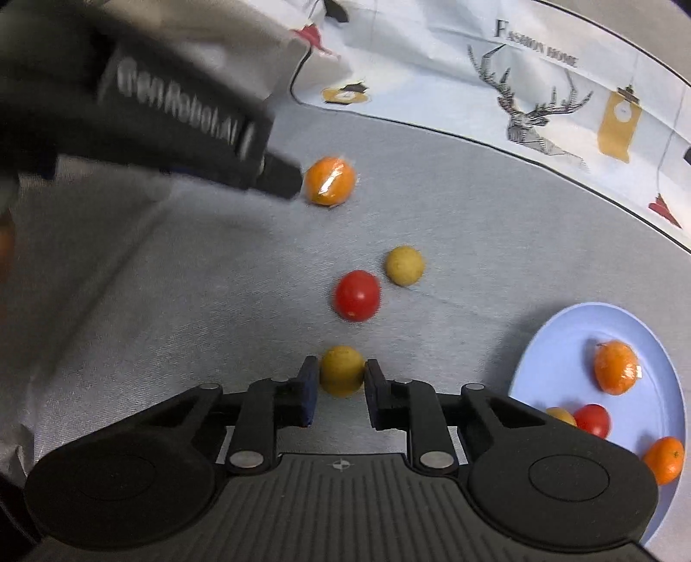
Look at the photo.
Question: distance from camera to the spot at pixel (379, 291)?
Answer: about 7.9 in

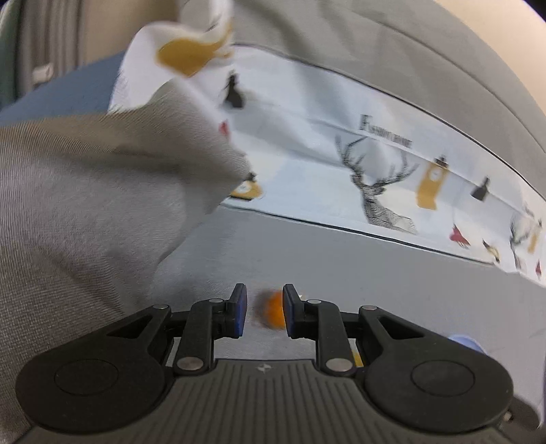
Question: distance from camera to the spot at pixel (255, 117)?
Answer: about 14.7 in

